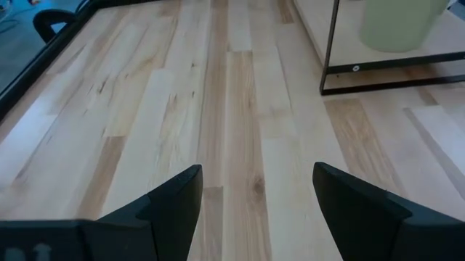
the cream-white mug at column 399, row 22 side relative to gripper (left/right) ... Right
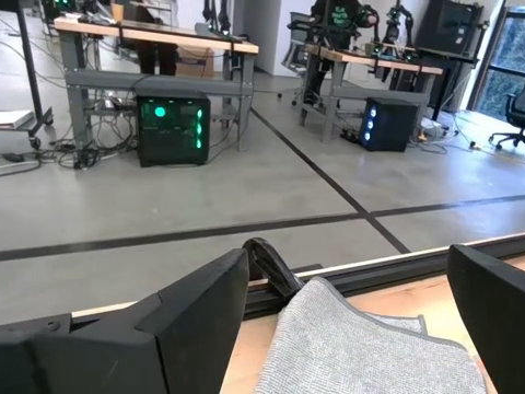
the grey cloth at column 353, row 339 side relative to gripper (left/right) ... Right
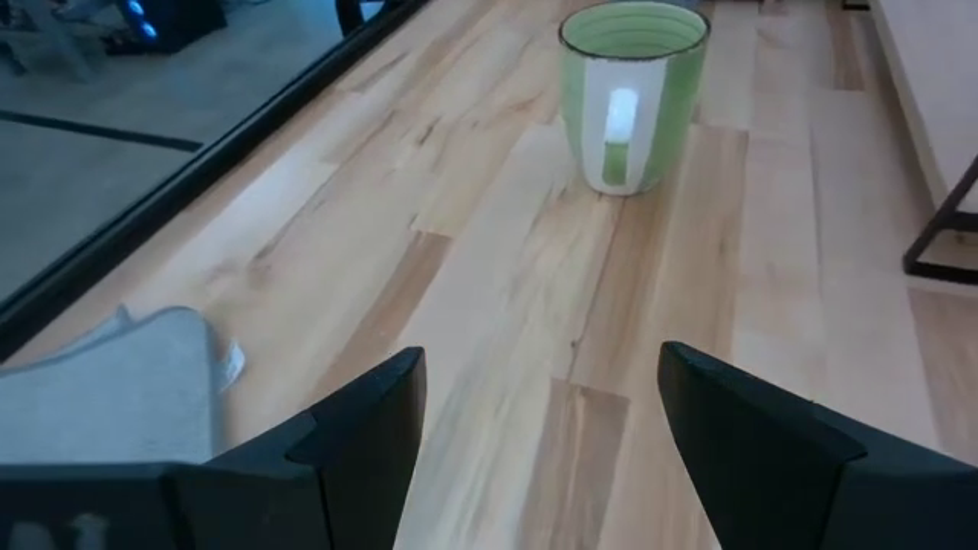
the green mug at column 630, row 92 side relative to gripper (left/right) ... Right
